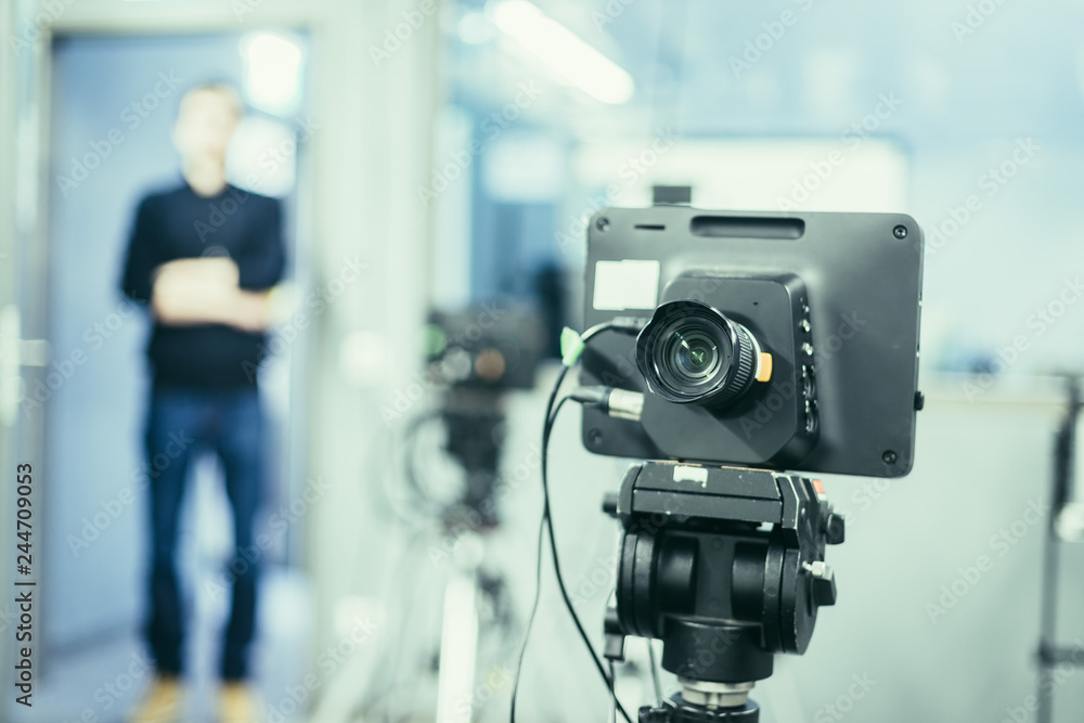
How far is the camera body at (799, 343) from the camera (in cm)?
100.2
